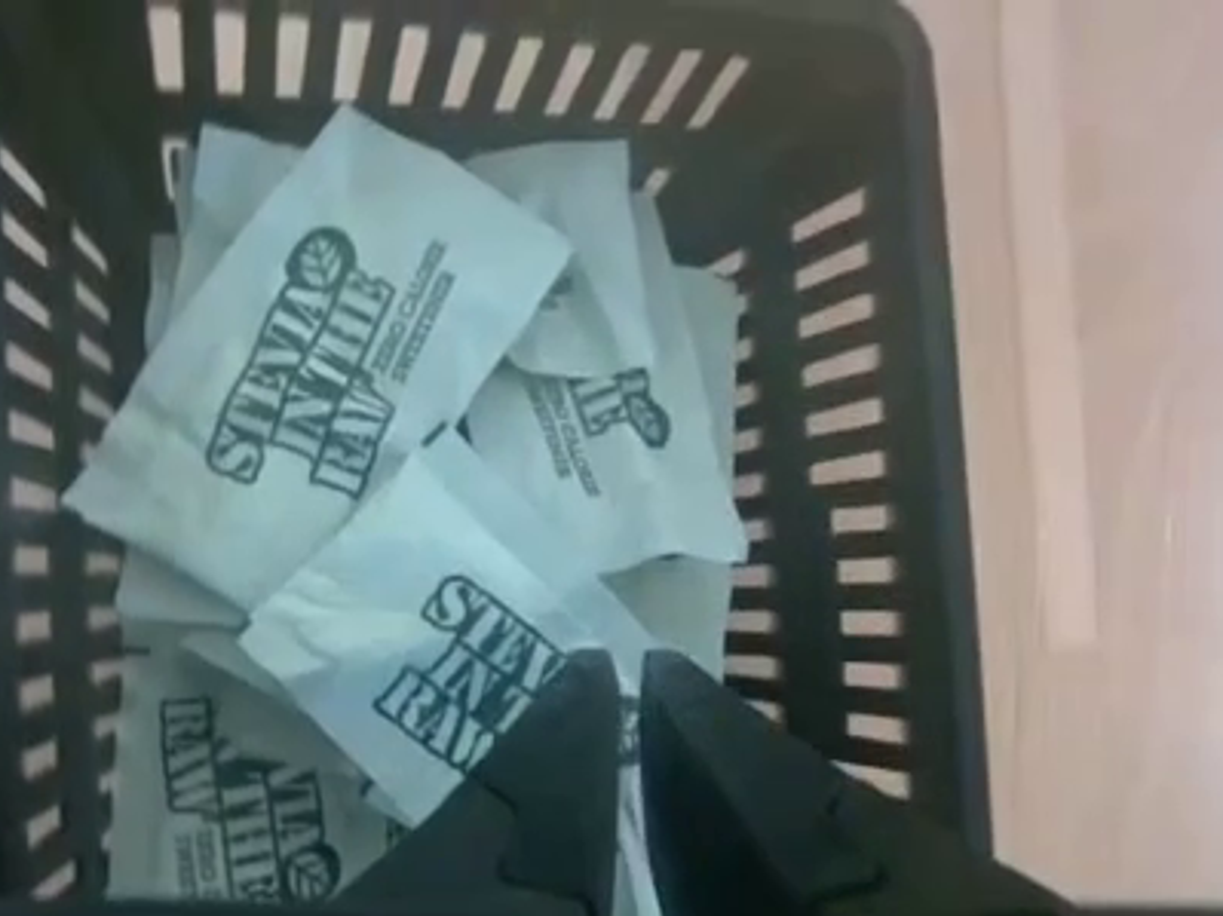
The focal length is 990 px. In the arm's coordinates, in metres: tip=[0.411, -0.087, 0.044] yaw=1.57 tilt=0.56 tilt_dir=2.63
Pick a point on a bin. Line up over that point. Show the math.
Bin: at (767, 93)
Where the gripper would land: (493, 703)
Offset right in the picture ≈ 0.024 m
Offset up in the picture ≈ 0.080 m
Picture right, in the arm's axes = (cos(yaw), sin(yaw)) = (cos(1.57), sin(1.57)) = (0.001, 1.000)
Picture up, in the arm's axes = (-sin(yaw), cos(yaw)) = (-1.000, 0.001)
Move = offset right × picture right + offset up × picture up = 0.024 × (0.001, 1.000) + 0.080 × (-1.000, 0.001) = (-0.080, 0.024) m
Target = tip + move = (0.411, -0.087) + (-0.080, 0.024) = (0.331, -0.063) m
Distance to move = √((-0.080)² + 0.024²) = 0.084 m
Lined up to begin with (within 0.02 m)? 0.084 ≥ 0.02, so no
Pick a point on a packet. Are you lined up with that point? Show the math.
Packet: at (344, 332)
Where the gripper would land: (493, 703)
Offset right in the picture ≈ -0.029 m
Offset up in the picture ≈ 0.044 m
Picture right, in the arm's axes = (cos(yaw), sin(yaw)) = (cos(1.57), sin(1.57)) = (0.001, 1.000)
Picture up, in the arm's axes = (-sin(yaw), cos(yaw)) = (-1.000, 0.001)
Move = offset right × picture right + offset up × picture up = -0.029 × (0.001, 1.000) + 0.044 × (-1.000, 0.001) = (-0.044, -0.029) m
Target = tip + move = (0.411, -0.087) + (-0.044, -0.029) = (0.367, -0.116) m
Distance to move = √((-0.044)² + (-0.029)²) = 0.053 m
Lined up (within 0.02 m)? 0.053 ≥ 0.02, so no
